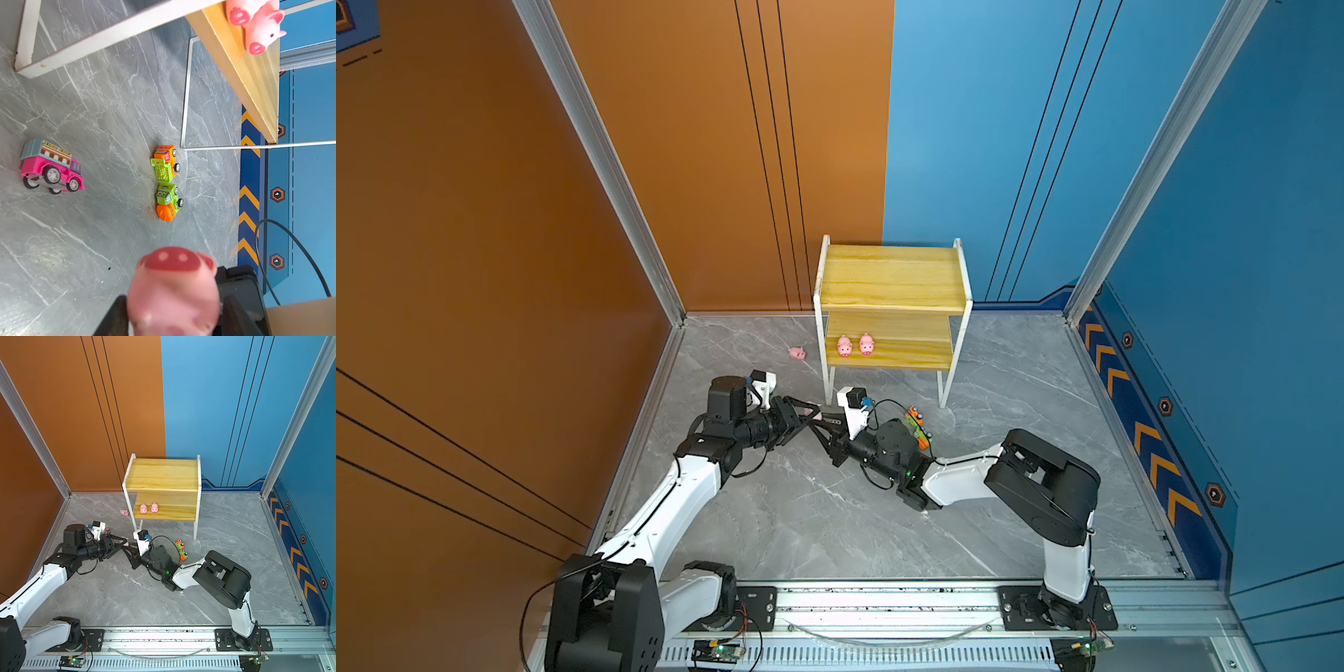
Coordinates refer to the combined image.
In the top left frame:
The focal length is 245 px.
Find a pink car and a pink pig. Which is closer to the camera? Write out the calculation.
Pink car: at (52, 166), depth ≈ 19.9 cm
Pink pig: at (174, 306), depth ≈ 8.1 cm
Comparison: 8.1 < 19.9
Closer: pink pig
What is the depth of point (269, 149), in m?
0.816
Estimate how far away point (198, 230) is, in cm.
50.9
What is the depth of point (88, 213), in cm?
26.5
